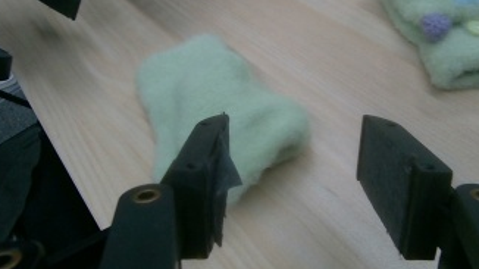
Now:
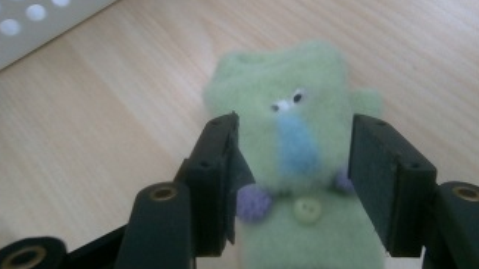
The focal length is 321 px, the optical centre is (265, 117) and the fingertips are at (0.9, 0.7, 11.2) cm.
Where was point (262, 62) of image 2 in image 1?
out of view
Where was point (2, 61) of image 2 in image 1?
out of view
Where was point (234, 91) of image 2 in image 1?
out of view
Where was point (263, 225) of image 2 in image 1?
[444, 41]
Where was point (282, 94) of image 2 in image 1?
out of view
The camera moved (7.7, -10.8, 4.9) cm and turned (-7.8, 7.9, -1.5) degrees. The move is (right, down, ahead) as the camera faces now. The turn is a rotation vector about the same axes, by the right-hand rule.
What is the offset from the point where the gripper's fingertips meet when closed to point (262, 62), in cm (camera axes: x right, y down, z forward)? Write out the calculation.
Same point in image 1: out of view, so can't triangulate
Estimated depth: about 16.4 cm
Right of the camera = (x - centre x) * depth / focal length = (262 - 265) * 16.4 / 321 = -0.2 cm
Down from the camera = (y - centre y) * depth / focal length = (62 - 117) * 16.4 / 321 = -2.8 cm
Offset = (right, down, depth) - fingertips = (-0.2, -2.8, 16.4) - (0.9, 0.7, 11.2) = (-1.1, -3.5, 5.2) cm
Is that point where the fingertips would close? no
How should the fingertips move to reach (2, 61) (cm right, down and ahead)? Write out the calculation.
Same point in image 1: out of view, so can't triangulate
Estimated depth: about 18.0 cm
Right of the camera: about -14.9 cm
Down from the camera: about -3.2 cm
Offset = (right, down, depth) - fingertips = (-14.9, -3.2, 18.0) - (0.9, 0.7, 11.2) = (-15.8, -3.9, 6.8) cm
Is that point where the fingertips would close? no
